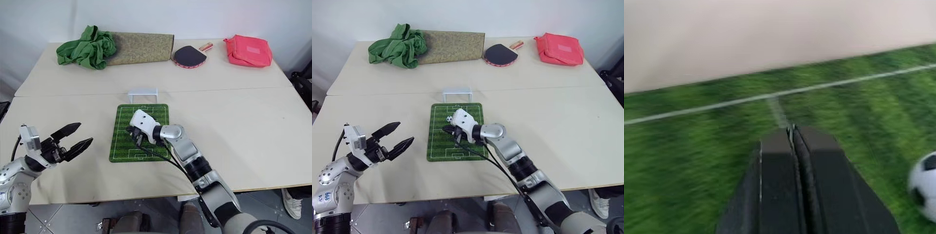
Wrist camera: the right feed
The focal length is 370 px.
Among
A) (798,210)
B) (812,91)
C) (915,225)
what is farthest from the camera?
(812,91)

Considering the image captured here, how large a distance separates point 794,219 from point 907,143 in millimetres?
94

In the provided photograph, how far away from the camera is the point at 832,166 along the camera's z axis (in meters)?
0.073

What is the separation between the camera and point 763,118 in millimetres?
138

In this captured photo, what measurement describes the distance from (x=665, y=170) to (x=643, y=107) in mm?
29

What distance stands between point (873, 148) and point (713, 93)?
6.4 cm

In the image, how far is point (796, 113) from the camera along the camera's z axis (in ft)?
0.468

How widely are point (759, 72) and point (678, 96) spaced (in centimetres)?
3.5

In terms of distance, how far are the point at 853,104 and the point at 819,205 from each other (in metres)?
0.093

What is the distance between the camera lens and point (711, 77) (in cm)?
15.3

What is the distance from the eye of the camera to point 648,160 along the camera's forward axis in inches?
4.71

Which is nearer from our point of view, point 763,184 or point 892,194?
point 763,184

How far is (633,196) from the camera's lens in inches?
4.38

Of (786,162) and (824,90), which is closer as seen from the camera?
(786,162)

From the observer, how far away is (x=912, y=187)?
123mm

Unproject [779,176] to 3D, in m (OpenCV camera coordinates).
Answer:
(0.000, 0.011, 0.069)

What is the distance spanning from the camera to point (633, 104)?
13.4 centimetres

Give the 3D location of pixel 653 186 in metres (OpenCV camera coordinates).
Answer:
(-0.039, 0.022, 0.114)

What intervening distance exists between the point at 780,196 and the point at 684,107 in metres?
0.082

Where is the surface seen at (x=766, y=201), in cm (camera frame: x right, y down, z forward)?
(-0.2, 1.4, 6.3)

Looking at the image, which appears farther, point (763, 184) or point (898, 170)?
point (898, 170)

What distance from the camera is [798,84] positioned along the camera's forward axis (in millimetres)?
154

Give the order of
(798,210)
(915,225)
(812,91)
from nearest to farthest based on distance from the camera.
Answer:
(798,210) → (915,225) → (812,91)
